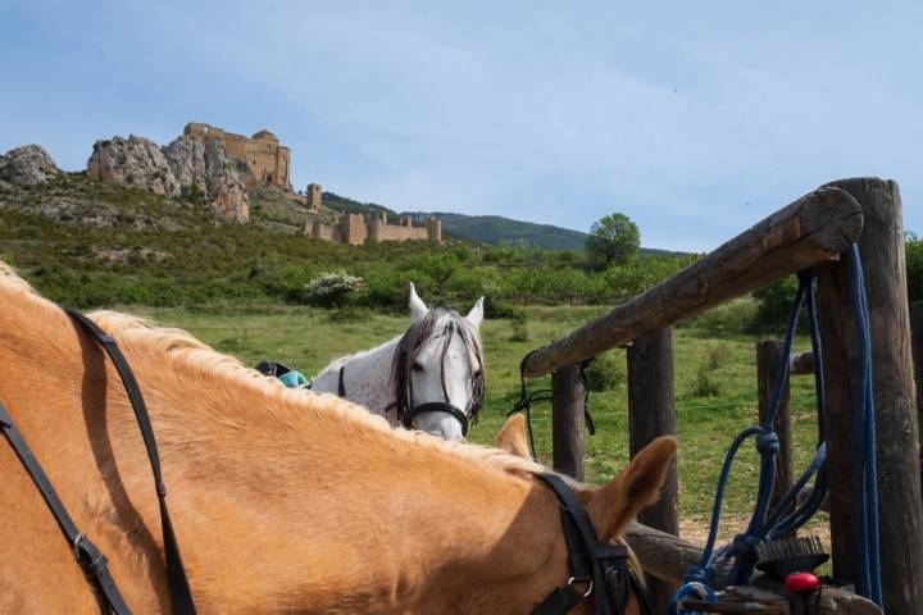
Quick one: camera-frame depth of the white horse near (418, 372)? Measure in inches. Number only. 163.6
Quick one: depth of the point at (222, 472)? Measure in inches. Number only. 74.8
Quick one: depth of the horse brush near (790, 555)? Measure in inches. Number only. 83.5
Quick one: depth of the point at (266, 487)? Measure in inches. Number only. 74.9
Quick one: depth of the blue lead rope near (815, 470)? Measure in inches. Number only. 88.5
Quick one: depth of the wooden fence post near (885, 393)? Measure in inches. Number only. 79.4
